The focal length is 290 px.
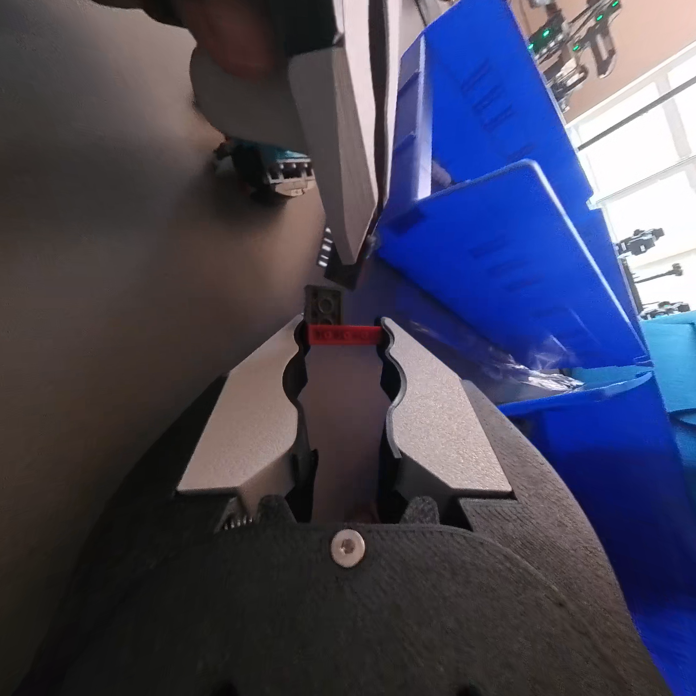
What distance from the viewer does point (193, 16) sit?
79 millimetres

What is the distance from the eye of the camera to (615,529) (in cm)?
29.9

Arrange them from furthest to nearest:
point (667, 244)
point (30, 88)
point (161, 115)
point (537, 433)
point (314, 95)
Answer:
1. point (667, 244)
2. point (537, 433)
3. point (161, 115)
4. point (30, 88)
5. point (314, 95)

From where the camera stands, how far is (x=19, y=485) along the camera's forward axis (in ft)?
0.266

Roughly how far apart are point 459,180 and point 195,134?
29.7 centimetres

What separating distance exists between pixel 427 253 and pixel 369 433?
121 mm

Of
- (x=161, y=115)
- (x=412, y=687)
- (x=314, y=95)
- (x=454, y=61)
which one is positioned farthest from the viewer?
(x=454, y=61)

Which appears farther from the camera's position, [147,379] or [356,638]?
[147,379]

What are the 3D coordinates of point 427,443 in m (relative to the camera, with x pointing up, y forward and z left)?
(-0.024, 0.074, -0.020)

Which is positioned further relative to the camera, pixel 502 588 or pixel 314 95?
pixel 314 95

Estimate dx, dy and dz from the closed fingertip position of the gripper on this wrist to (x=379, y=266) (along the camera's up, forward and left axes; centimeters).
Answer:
(4.4, 5.7, -2.4)

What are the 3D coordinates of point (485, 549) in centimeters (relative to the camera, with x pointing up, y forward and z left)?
(-3.5, 5.1, -2.4)

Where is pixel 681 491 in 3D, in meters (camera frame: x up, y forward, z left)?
(-0.131, 0.268, -0.306)

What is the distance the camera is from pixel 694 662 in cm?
20.6

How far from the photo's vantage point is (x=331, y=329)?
0.116 m

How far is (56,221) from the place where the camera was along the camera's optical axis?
3.91 inches

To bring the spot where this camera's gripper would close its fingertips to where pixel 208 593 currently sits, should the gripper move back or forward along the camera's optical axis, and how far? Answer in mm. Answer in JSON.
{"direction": "back", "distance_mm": 108}

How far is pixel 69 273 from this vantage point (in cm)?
9.8

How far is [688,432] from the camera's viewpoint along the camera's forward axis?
0.291 metres

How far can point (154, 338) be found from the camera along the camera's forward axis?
0.361 feet

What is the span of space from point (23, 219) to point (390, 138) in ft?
0.419

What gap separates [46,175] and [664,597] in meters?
0.512

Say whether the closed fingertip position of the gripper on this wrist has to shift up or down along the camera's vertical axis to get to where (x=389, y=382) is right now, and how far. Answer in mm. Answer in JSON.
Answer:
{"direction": "down", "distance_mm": 28}

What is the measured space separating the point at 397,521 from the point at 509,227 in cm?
17.0

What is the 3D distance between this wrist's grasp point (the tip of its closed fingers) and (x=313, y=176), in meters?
0.078

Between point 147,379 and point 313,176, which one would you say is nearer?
point 147,379

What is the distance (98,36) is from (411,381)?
19.0 cm
